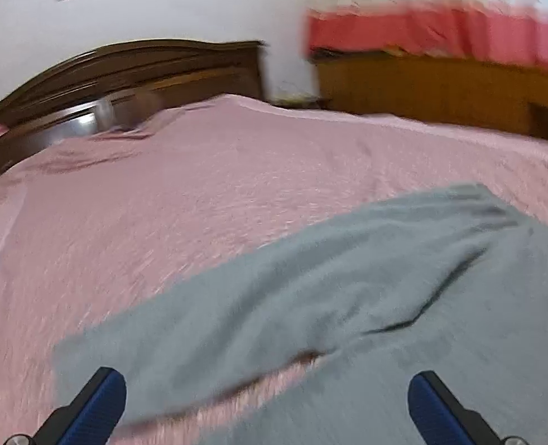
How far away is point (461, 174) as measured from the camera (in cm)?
65.7

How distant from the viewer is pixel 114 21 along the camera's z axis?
5.371ft

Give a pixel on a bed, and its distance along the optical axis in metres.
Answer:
[168, 205], 0.706 metres

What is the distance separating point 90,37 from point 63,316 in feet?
6.19

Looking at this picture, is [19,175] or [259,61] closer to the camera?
[19,175]

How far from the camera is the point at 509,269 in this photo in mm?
325

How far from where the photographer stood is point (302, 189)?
0.67 m

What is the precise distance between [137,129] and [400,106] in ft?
5.20

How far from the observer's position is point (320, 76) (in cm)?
250.1

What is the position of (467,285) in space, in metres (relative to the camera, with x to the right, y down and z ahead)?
(0.202, 0.058, 0.310)

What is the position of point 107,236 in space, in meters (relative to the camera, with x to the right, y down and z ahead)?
(-0.323, 0.019, 0.613)

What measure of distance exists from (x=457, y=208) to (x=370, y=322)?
0.934 feet

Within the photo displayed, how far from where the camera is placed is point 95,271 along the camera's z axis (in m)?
0.50

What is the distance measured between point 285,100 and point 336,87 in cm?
39.5

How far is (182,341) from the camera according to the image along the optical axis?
11.75 inches

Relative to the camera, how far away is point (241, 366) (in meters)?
0.26

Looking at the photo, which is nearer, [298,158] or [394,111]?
[298,158]
